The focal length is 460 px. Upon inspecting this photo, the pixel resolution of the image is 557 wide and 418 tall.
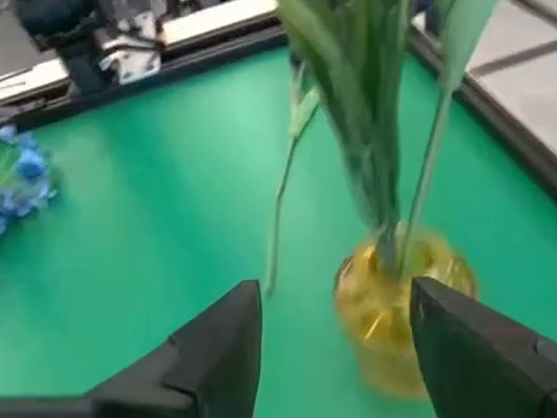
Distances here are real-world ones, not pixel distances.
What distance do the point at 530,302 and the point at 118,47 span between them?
51.8 centimetres

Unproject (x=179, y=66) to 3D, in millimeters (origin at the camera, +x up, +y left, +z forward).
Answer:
(176, 122, 575)

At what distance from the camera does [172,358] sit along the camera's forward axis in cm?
6.6

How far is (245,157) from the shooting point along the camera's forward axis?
45.3cm

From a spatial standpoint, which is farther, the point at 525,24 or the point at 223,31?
the point at 525,24

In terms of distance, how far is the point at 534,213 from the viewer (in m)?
0.34

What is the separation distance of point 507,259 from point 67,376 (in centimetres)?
32.3

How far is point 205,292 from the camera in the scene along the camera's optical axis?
1.153ft

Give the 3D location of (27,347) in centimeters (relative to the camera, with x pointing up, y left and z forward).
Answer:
(-10.7, 19.4, 35.2)

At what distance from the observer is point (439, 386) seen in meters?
0.09

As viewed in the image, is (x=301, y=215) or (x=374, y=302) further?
(x=301, y=215)

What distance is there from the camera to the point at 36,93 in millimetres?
609

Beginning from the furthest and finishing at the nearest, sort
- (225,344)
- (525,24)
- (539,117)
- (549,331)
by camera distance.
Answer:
(525,24)
(539,117)
(549,331)
(225,344)

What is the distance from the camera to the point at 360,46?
6.16 inches

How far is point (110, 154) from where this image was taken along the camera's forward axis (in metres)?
0.51

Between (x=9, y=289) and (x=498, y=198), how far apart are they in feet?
1.36

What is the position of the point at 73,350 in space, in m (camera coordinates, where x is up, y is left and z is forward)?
(-0.106, 0.154, 0.341)

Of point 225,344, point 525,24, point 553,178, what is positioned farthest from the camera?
point 525,24

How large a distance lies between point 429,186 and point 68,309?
0.31 metres

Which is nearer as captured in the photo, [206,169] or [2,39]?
[206,169]

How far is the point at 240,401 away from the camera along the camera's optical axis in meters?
0.08

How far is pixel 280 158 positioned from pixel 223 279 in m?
0.14

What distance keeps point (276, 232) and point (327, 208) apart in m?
0.05
